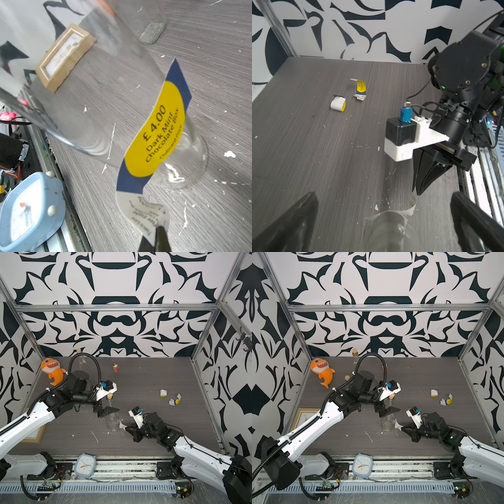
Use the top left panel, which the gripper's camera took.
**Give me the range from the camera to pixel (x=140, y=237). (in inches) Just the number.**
7.6

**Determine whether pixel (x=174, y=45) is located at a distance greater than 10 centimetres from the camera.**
Yes

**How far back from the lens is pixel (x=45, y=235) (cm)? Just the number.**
26.2

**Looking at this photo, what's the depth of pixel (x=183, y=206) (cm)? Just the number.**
17.7

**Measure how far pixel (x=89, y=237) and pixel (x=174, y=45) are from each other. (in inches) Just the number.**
11.5

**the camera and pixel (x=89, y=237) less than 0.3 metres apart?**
Yes

